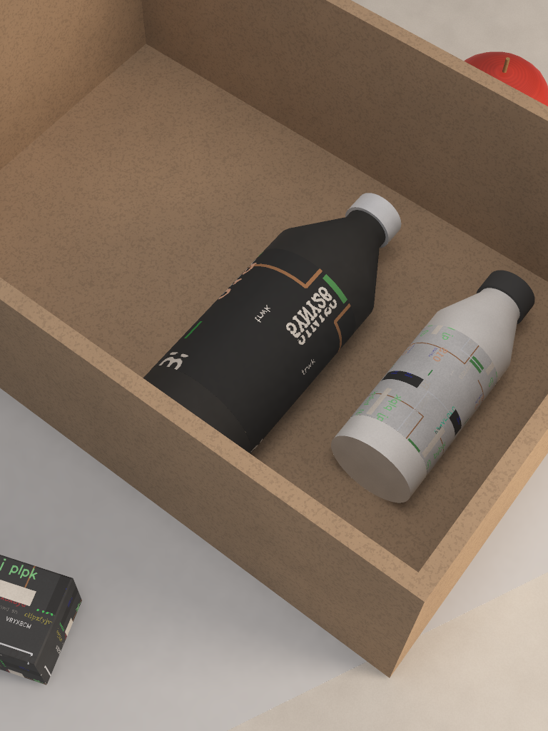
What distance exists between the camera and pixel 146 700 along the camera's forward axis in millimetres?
534

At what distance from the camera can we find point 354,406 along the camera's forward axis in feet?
2.014

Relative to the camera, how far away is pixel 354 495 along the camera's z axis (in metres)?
0.587

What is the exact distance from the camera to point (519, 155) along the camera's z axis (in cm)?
59.8

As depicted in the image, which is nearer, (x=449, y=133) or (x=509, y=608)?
(x=509, y=608)

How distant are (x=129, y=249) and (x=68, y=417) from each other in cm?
13.3

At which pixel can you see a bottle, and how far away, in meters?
[433, 390], 0.564 meters

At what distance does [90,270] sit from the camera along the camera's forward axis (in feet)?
2.148

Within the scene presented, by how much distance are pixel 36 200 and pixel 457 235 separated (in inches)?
10.19

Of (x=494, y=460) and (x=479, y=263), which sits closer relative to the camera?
(x=494, y=460)

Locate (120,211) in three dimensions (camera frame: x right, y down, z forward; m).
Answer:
(-0.094, -0.094, 0.677)

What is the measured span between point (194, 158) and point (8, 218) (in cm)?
12.2

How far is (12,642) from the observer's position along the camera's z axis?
20.11 inches

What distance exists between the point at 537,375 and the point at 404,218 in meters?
0.130

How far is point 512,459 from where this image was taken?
1.545ft

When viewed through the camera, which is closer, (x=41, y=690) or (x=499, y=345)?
(x=41, y=690)

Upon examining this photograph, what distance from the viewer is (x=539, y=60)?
75.5 centimetres

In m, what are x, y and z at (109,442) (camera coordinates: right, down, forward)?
(-0.083, 0.039, 0.558)
